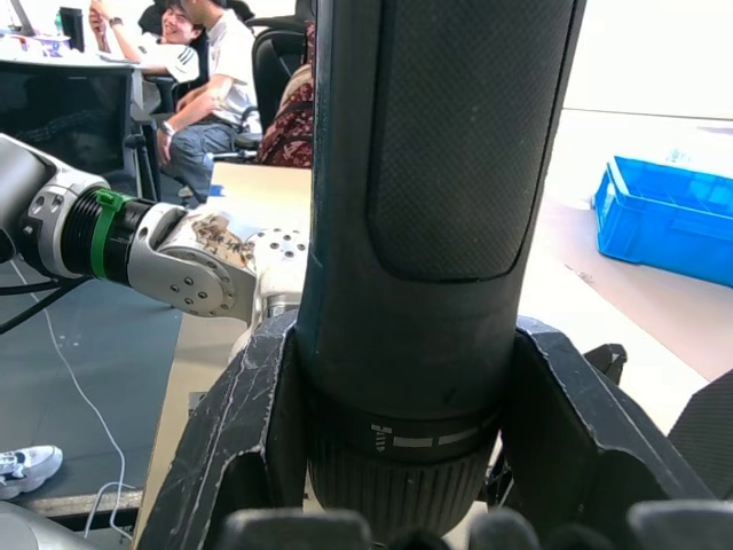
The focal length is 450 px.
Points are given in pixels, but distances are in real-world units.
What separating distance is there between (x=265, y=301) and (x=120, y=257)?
3.70 inches

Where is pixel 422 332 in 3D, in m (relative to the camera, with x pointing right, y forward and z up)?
(0.008, 0.065, -0.008)

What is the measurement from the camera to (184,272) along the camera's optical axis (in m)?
0.251

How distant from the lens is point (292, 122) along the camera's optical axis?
0.901 m

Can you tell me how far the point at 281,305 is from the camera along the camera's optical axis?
0.219m

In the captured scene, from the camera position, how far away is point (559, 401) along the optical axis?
6.4cm

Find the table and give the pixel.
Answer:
[269, 181]

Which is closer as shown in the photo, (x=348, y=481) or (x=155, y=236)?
(x=348, y=481)

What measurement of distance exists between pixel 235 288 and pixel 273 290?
0.145 ft

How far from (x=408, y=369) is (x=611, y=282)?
18.91 inches

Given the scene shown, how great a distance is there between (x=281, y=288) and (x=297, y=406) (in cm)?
15.6

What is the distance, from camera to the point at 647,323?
15.87 inches

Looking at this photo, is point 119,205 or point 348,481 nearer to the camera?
point 348,481

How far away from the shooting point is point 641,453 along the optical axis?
56mm

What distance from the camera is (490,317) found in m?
0.067

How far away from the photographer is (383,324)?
6.5 cm

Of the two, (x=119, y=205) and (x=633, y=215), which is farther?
(x=633, y=215)

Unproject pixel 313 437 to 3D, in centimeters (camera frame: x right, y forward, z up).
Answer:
(-1.0, 8.1, -2.9)
